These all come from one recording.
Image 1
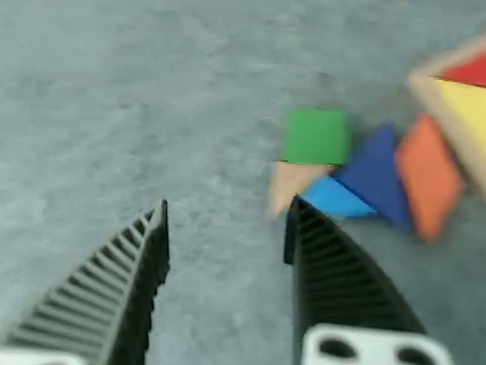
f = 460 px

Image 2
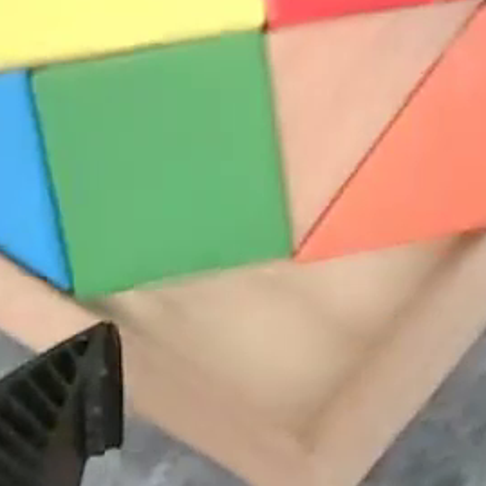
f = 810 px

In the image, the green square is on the left.
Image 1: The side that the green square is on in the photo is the right.
